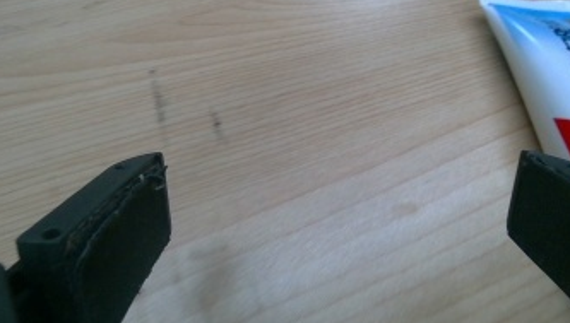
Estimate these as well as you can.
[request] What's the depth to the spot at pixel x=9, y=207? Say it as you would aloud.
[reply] Fourteen centimetres
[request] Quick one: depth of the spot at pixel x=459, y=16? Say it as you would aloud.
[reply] Seventeen centimetres
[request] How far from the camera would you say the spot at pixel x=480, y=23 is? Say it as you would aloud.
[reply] Seventeen centimetres
